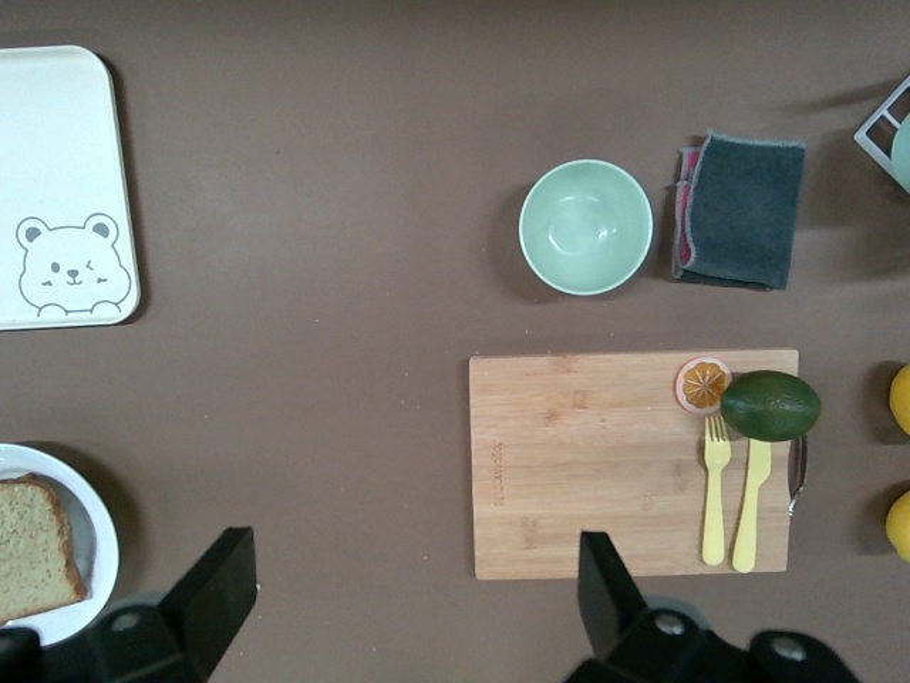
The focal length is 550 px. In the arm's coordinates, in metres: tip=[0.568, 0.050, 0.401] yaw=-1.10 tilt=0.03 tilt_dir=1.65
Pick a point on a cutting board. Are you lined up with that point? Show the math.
Cutting board: pixel (586, 441)
Going straight down, the gripper lands at: (456, 361)
Offset right in the image ≈ 0.131 m
Offset up in the image ≈ -0.081 m
Image right, in the arm's axes = (cos(yaw), sin(yaw)) = (cos(-1.10), sin(-1.10)) = (0.454, -0.891)
Image up, in the arm's axes = (-sin(yaw), cos(yaw)) = (0.891, 0.454)
Move = offset right × image right + offset up × image up = 0.131 × (0.454, -0.891) + (-0.081) × (0.891, 0.454) = (-0.013, -0.153) m
New position = tip + move = (0.568, 0.050) + (-0.013, -0.153) = (0.555, -0.103) m
Length of the move = √((-0.013)² + (-0.153)²) = 0.154 m
Lined up (within 0.02 m)? 0.154 ≥ 0.02, so no
